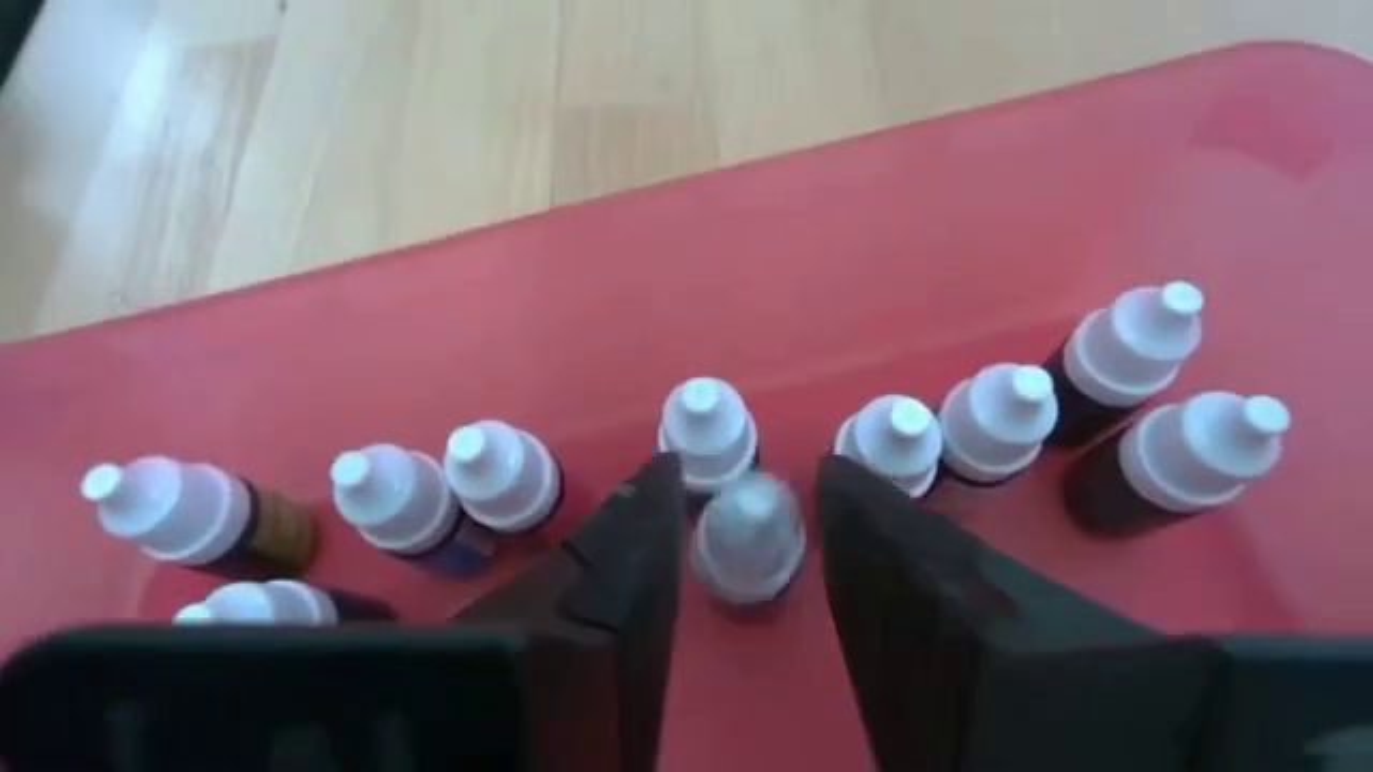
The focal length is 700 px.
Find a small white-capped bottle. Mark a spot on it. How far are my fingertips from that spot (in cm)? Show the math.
Where the fingertips would meet: pixel (752, 503), depth ≈ 10.9 cm
Small white-capped bottle: pixel (1127, 350), depth ≈ 11.7 cm
Forward = object depth - fingertip depth = 11.7 - 10.9 = 0.8 cm
Right of the fingertips ≈ 6.5 cm
Down from the fingertips ≈ -2.4 cm
Distance = √(forward² + right² + down²) = √(0.8² + 6.5² + (-2.4)²) = 7.0 cm
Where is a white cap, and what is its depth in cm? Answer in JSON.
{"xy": [998, 414], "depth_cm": 11.2}
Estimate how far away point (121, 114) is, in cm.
21.8
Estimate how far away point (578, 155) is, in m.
0.196
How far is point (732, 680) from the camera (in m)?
0.137
